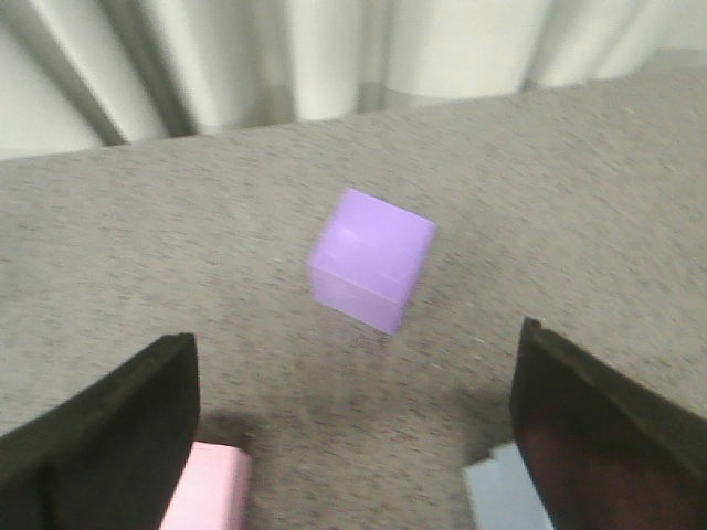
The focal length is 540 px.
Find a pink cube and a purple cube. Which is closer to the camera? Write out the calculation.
Pink cube: pixel (210, 496), depth ≈ 26.0 cm
Purple cube: pixel (367, 260), depth ≈ 32.0 cm
Comparison: 26.0 < 32.0
Closer: pink cube
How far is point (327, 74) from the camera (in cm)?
41.0
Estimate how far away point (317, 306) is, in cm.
36.9
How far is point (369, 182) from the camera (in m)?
0.416
